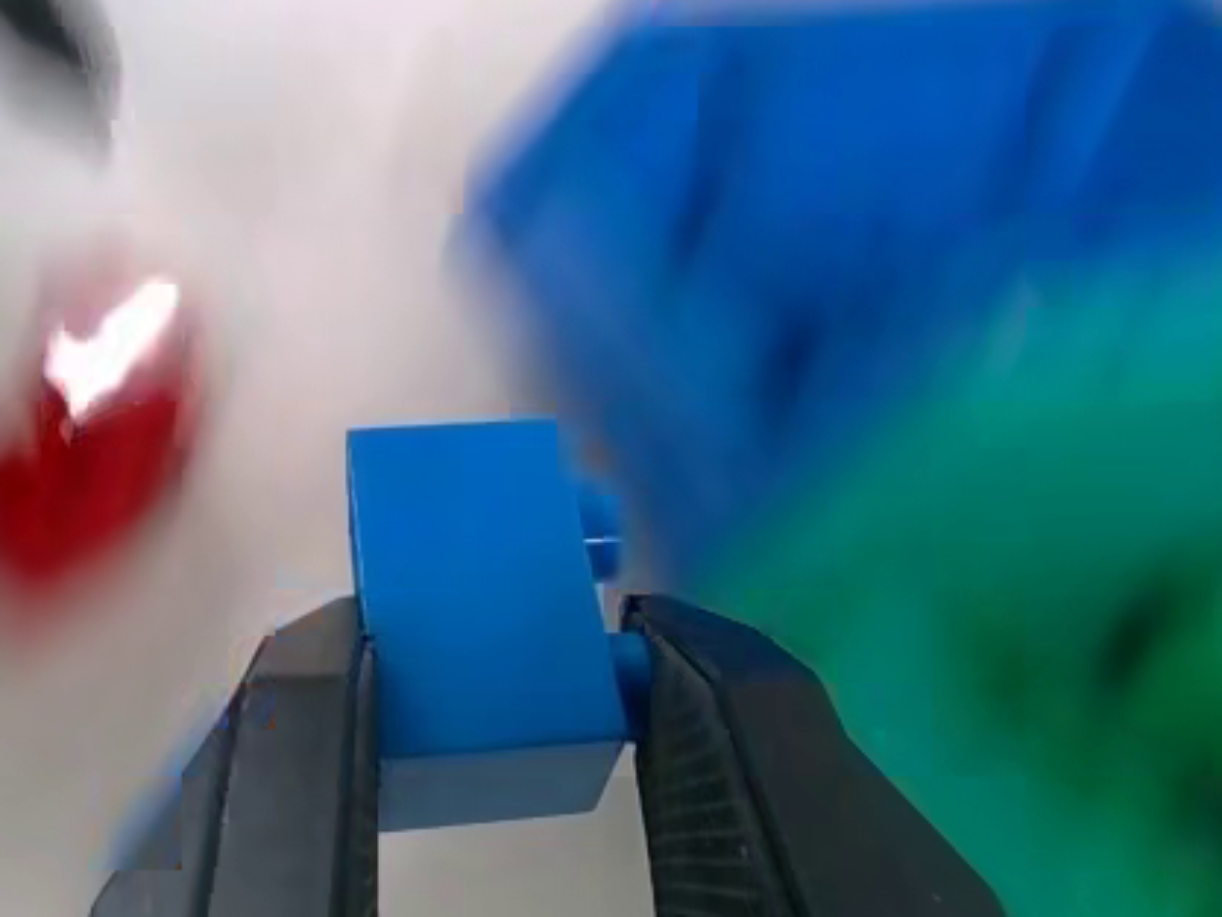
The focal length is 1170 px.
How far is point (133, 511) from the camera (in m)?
0.23
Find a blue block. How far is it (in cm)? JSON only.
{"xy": [473, 572], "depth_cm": 9.8}
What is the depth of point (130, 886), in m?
0.06
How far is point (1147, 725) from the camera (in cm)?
19.3
